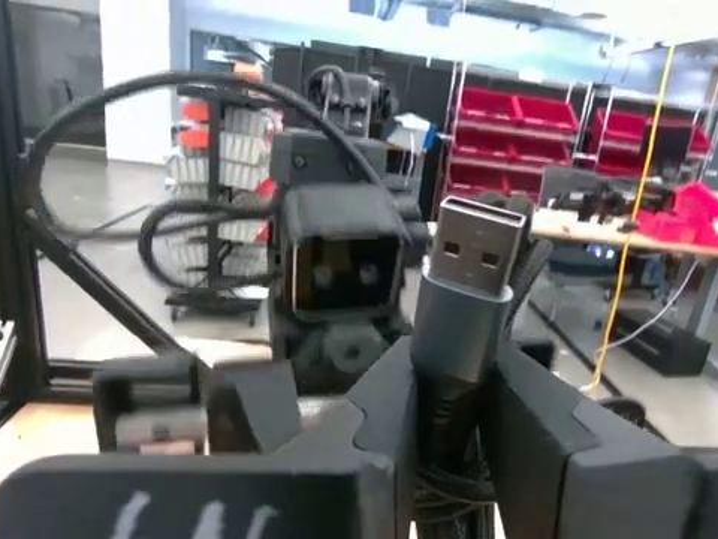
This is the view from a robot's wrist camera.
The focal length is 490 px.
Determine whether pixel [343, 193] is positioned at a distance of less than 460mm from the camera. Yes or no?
yes
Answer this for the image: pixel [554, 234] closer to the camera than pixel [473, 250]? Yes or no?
no
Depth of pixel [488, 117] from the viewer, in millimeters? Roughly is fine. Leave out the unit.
4019
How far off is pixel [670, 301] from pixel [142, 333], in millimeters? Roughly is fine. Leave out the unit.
3273
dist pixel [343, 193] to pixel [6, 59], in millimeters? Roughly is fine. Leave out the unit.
462
